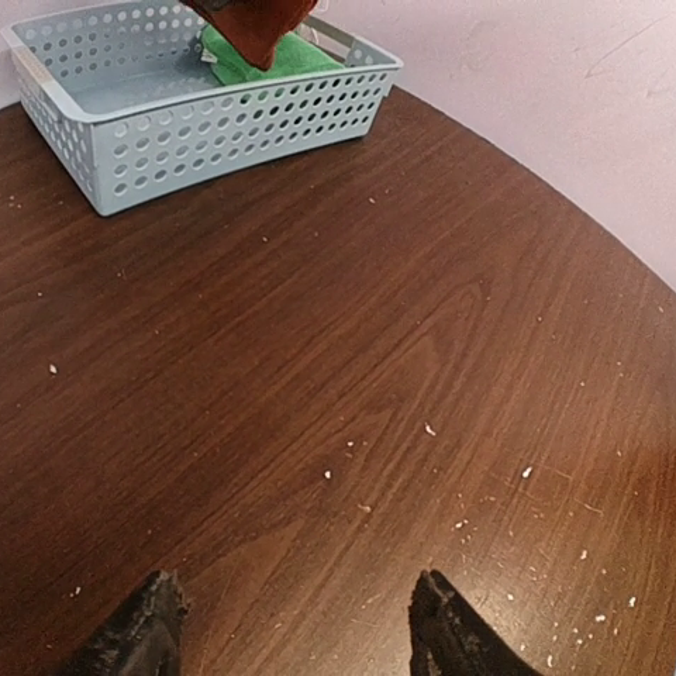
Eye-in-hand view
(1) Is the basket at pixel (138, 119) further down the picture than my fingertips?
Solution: no
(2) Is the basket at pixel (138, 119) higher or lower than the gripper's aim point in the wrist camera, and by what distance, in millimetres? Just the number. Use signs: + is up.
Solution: +110
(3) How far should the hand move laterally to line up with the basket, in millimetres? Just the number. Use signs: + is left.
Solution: +90
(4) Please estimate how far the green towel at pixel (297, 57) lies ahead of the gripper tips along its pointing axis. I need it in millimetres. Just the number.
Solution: 379
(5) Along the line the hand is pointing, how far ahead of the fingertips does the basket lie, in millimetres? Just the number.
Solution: 211
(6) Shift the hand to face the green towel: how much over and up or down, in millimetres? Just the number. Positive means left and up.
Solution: [-2, +175]
